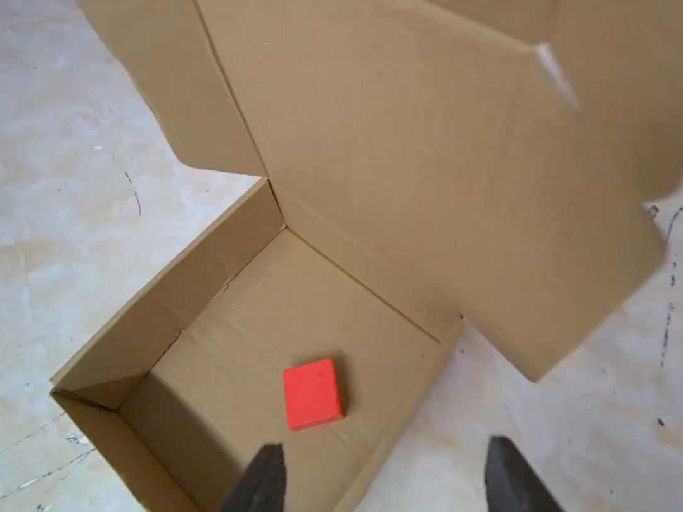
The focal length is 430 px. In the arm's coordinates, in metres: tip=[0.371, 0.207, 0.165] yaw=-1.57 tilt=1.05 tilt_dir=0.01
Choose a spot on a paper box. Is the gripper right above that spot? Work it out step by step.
Paper box: pixel (413, 37)
Where the gripper would land: (384, 505)
Error right in the picture ≈ 0.010 m
Error up in the picture ≈ 0.090 m
Picture right, in the arm's axes = (cos(yaw), sin(yaw)) = (cos(-1.57), sin(-1.57)) = (0.001, -1.000)
Picture up, in the arm's axes = (-sin(yaw), cos(yaw)) = (1.000, 0.001)
Move = error right × picture right + error up × picture up = 0.010 × (0.001, -1.000) + 0.090 × (1.000, 0.001) = (0.090, -0.010) m
New position = tip + move = (0.371, 0.207) + (0.090, -0.010) = (0.461, 0.197) m
Distance to move = √(0.090² + (-0.010)²) = 0.091 m
Lined up (within 0.02 m)? 0.091 ≥ 0.02, so no
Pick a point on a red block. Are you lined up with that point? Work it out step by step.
Red block: pixel (312, 390)
Where the gripper would land: (384, 505)
Error right in the picture ≈ -0.040 m
Error up in the picture ≈ 0.052 m
Picture right, in the arm's axes = (cos(yaw), sin(yaw)) = (cos(-1.57), sin(-1.57)) = (0.001, -1.000)
Picture up, in the arm's axes = (-sin(yaw), cos(yaw)) = (1.000, 0.001)
Move = error right × picture right + error up × picture up = -0.040 × (0.001, -1.000) + 0.052 × (1.000, 0.001) = (0.052, 0.040) m
New position = tip + move = (0.371, 0.207) + (0.052, 0.040) = (0.423, 0.247) m
Distance to move = √(0.052² + 0.040²) = 0.066 m
Lined up (within 0.02 m)? 0.066 ≥ 0.02, so no
